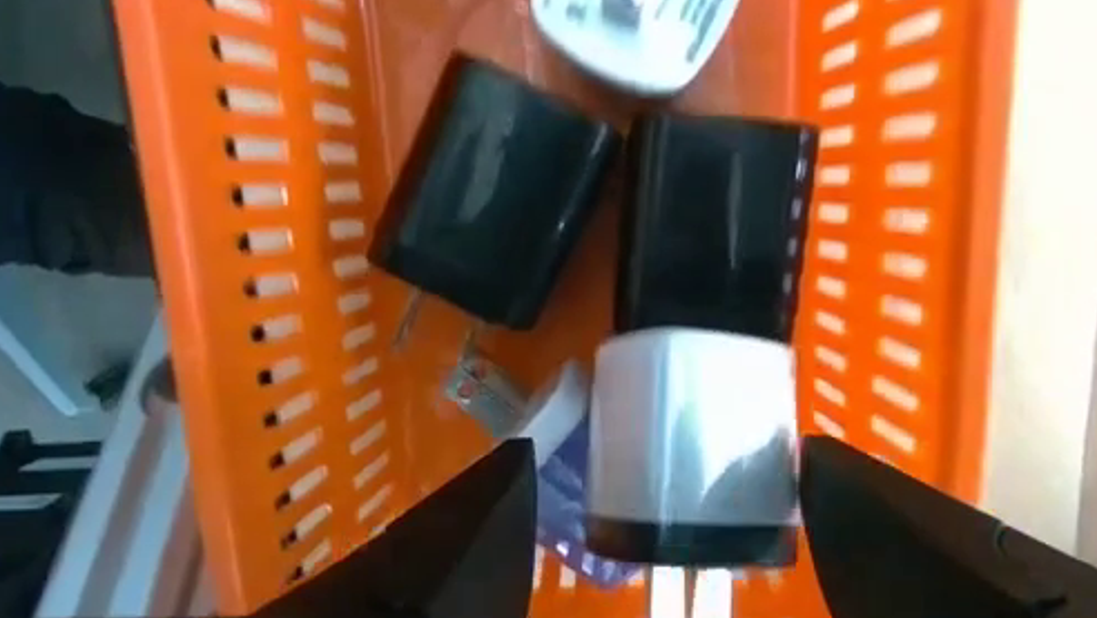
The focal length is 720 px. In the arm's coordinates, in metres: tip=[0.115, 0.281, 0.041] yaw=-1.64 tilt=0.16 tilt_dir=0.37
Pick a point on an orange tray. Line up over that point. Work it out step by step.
Orange tray: pixel (901, 273)
Spot straight below the gripper: (688, 465)
Error right in the picture ~ 0.033 m
Error up in the picture ~ 0.027 m
Picture right, in the arm's axes = (cos(yaw), sin(yaw)) = (cos(-1.64), sin(-1.64)) = (-0.069, -0.998)
Picture up, in the arm's axes = (-sin(yaw), cos(yaw)) = (0.998, -0.069)
Move = error right * picture right + error up * picture up = 0.033 * (-0.069, -0.998) + 0.027 * (0.998, -0.069) = (0.025, -0.035) m
Target = tip + move = (0.115, 0.281) + (0.025, -0.035) = (0.140, 0.246) m
Length of the move = sqrt(0.025**2 + (-0.035)**2) = 0.043 m
Lined up before moving (within 0.02 m)? 0.043 >= 0.02, so no
